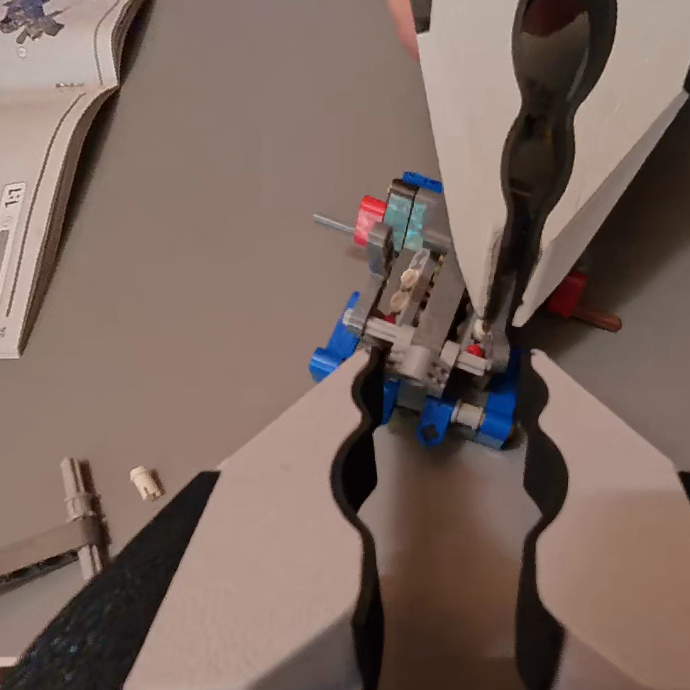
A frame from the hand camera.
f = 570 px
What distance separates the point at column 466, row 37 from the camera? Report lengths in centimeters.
Depth: 13 cm.
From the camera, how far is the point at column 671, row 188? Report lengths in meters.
About 0.19 m from the camera.
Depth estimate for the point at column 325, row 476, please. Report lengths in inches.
The point at column 325, row 476 sits about 4 in away.
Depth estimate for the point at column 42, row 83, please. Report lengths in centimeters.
About 30 cm.
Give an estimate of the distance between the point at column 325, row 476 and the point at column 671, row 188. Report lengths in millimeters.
It's about 174 mm.
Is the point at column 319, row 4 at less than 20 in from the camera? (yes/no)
yes
